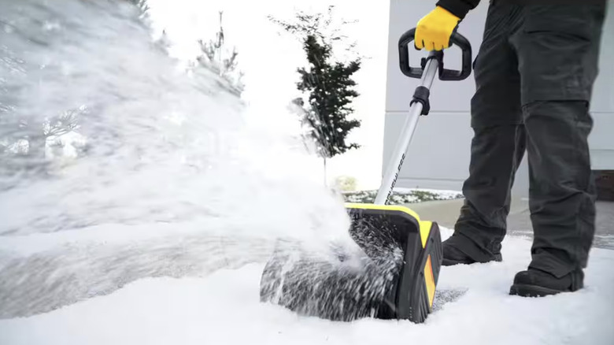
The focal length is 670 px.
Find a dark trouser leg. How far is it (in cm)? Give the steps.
Location: (560, 130)
Edges: (557, 5), (560, 276)
Size in the image = sqrt((560 - 557)^2 + (276 - 5)^2) = 271 px
Physical size: about 87.0 cm
Depth = focal length * physical size / size in the image = 670 * 87.0 / 271 = 215.1 cm
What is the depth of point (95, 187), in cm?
210.8
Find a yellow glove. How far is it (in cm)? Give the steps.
Location: (435, 29)
Edges: (418, 48), (450, 12)
Size in the image = sqrt((450 - 418)^2 + (48 - 12)^2) = 48 px
Physical size: about 16.3 cm
Depth = focal length * physical size / size in the image = 670 * 16.3 / 48 = 227.5 cm
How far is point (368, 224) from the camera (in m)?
1.837
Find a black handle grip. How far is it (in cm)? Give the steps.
Location: (442, 70)
Edges: (399, 53), (471, 61)
Size in the image = sqrt((471 - 399)^2 + (61 - 53)^2) = 72 px
Physical size: about 26.0 cm
Depth = focal length * physical size / size in the image = 670 * 26.0 / 72 = 241.9 cm
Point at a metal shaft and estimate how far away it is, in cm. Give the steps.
Location: (404, 138)
Edges: (379, 204), (435, 59)
Size in the image = sqrt((435 - 379)^2 + (204 - 59)^2) = 155 px
Physical size: about 51.2 cm
Depth = focal length * physical size / size in the image = 670 * 51.2 / 155 = 221.3 cm
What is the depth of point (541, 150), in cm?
217.4
